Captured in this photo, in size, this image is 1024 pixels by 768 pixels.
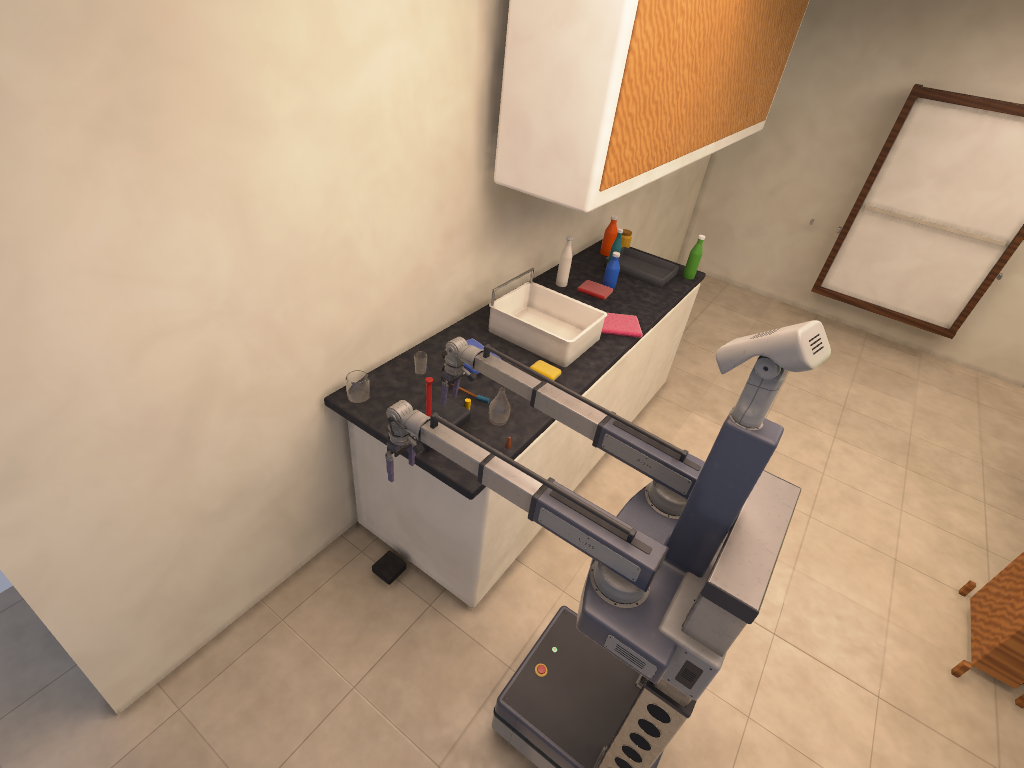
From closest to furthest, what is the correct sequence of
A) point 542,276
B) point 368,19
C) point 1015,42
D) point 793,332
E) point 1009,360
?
point 793,332 → point 368,19 → point 542,276 → point 1015,42 → point 1009,360

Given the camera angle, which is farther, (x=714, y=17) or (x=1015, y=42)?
(x=1015, y=42)

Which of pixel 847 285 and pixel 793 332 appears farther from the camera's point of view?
pixel 847 285

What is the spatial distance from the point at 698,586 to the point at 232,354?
5.045 ft

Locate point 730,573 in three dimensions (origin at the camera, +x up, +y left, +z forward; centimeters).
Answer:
(-39.8, -45.9, 112.5)

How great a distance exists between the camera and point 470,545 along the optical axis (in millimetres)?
2201

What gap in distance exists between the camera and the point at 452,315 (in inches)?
105.32

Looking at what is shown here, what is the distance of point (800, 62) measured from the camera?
4.484 metres

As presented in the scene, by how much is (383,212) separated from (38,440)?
1242mm

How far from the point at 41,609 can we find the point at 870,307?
18.749 ft

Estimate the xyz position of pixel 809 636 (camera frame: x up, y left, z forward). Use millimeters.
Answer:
(-1196, -1410, 2537)

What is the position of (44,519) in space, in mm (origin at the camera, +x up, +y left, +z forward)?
(-369, 1272, 1456)

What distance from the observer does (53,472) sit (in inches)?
56.03

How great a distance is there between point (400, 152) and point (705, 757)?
257.1 centimetres

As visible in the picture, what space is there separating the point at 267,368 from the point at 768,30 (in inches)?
126.87

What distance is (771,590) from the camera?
2714mm

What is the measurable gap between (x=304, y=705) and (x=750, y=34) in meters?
3.755

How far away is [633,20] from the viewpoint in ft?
5.803

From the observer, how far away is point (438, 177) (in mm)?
2161

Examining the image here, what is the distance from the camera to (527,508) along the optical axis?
1.355 metres

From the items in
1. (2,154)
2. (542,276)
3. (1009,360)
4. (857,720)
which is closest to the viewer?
(2,154)

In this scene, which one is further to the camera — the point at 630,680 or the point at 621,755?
the point at 630,680

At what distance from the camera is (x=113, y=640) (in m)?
1.818
